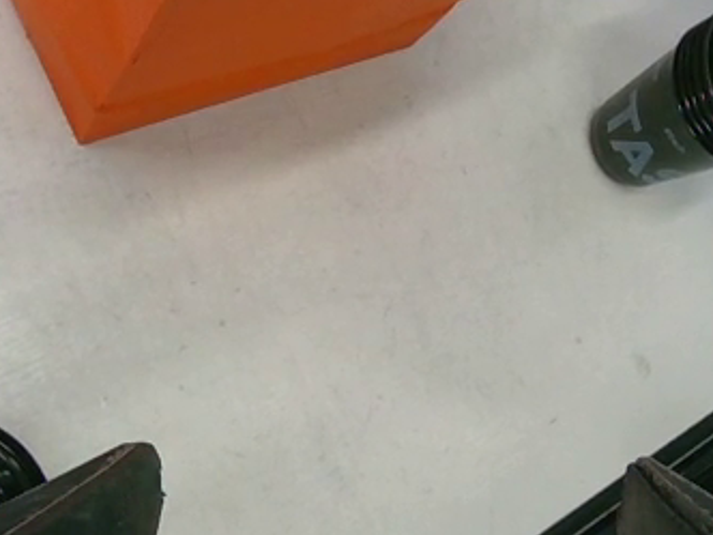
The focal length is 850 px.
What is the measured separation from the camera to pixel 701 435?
1.867ft

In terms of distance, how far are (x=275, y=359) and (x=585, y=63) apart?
30.9 cm

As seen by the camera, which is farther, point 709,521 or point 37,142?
point 37,142

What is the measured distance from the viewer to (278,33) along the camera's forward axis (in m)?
0.38

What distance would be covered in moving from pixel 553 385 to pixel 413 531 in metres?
0.13

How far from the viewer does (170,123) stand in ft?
1.50

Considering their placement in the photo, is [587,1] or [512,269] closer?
[512,269]

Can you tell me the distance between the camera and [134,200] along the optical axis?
439 mm

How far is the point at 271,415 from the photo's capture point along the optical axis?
1.455ft

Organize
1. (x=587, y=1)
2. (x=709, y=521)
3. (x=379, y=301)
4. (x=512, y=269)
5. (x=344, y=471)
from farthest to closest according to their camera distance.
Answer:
(x=587, y=1)
(x=512, y=269)
(x=379, y=301)
(x=344, y=471)
(x=709, y=521)

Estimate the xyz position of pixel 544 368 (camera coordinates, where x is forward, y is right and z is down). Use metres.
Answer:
(0.523, 0.119, 0.064)

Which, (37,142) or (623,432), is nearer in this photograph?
(37,142)

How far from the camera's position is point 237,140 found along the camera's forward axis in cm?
47.0

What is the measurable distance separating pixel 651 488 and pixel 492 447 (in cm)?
38.3

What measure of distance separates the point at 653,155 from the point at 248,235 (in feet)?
0.84

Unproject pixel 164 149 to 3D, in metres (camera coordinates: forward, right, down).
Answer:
(0.452, -0.098, -0.059)

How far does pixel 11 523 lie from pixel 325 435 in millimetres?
355

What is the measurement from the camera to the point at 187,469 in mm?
419

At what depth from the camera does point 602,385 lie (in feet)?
1.77

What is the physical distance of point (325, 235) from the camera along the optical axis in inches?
18.87

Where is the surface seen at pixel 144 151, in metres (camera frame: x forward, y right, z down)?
(0.447, -0.107, -0.057)

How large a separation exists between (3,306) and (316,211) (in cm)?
16.9

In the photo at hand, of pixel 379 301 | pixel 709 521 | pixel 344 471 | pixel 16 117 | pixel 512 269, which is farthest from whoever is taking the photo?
pixel 512 269
